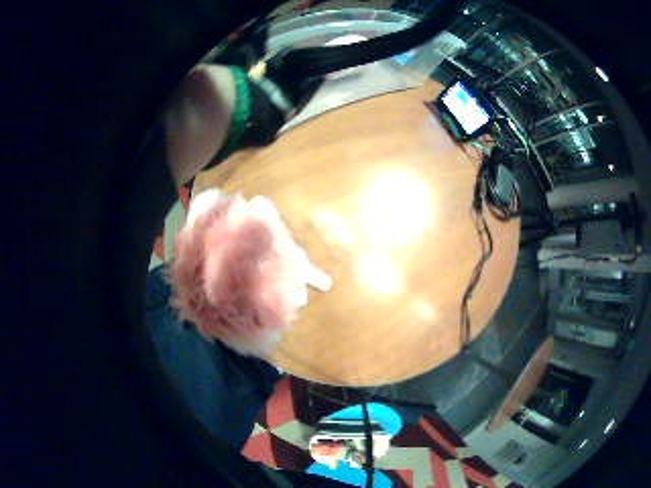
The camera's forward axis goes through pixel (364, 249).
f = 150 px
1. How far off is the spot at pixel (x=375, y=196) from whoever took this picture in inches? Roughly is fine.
It's roughly 9 inches from the lens.
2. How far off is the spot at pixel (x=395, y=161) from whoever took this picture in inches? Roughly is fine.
It's roughly 9 inches from the lens.
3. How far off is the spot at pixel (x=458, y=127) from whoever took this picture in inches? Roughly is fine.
It's roughly 9 inches from the lens.
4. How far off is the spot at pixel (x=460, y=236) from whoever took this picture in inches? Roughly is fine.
It's roughly 10 inches from the lens.
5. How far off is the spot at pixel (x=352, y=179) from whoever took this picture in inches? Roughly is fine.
It's roughly 8 inches from the lens.
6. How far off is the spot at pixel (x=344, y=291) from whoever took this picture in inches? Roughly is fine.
It's roughly 8 inches from the lens.
